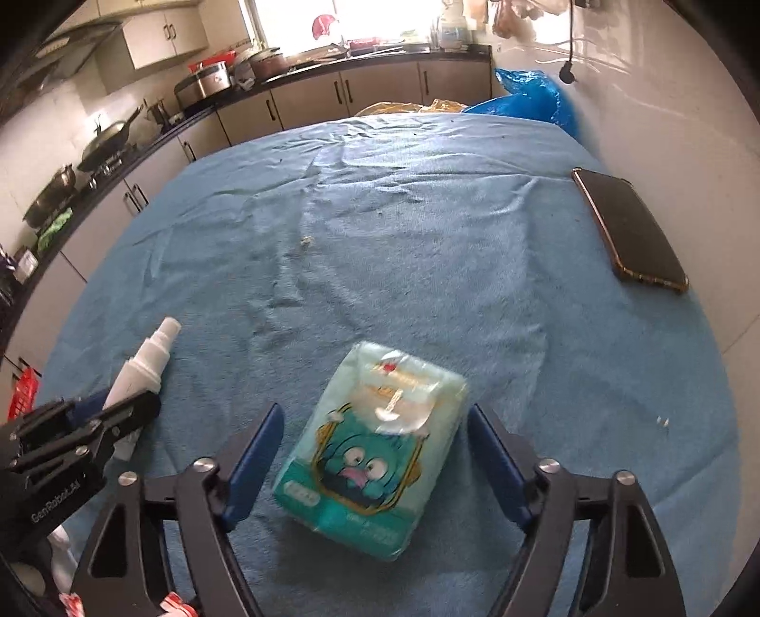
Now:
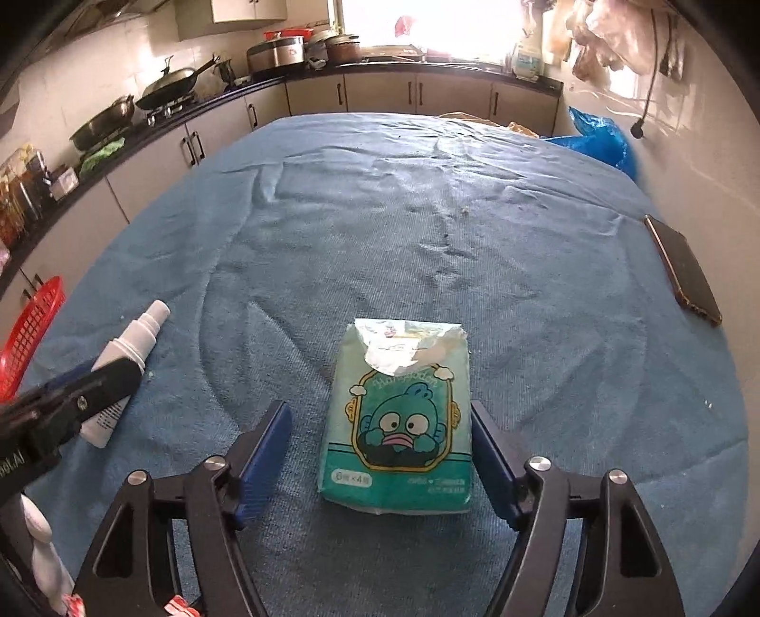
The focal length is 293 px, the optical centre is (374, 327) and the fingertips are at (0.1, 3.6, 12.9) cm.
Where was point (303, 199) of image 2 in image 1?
[174, 269]
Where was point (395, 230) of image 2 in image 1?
[231, 290]
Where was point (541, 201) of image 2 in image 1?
[414, 195]
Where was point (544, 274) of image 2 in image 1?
[385, 299]
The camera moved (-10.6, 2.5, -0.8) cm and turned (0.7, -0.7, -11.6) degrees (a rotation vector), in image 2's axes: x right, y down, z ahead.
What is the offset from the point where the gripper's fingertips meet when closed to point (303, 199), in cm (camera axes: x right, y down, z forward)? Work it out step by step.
Match in image 1: (174, 269)
Lens distortion: too large to triangulate
Depth by eye ≈ 23.3 cm
Right of the camera ≈ -6.3 cm
Down from the camera ≈ -11.3 cm
Offset = (right, down, depth) − fingertips = (-6.3, -11.3, 23.3) − (0.1, 3.6, 12.9) = (-6.4, -14.9, 10.4) cm
Between the fingers? no
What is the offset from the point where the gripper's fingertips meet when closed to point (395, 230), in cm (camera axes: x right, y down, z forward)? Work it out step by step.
Match in image 1: (231, 290)
Lens distortion: too large to triangulate
Depth by eye ≈ 19.9 cm
Right of the camera ≈ 1.5 cm
Down from the camera ≈ -6.9 cm
Offset = (right, down, depth) − fingertips = (1.5, -6.9, 19.9) − (0.1, 3.6, 12.9) = (1.4, -10.5, 7.0) cm
Between the fingers? no
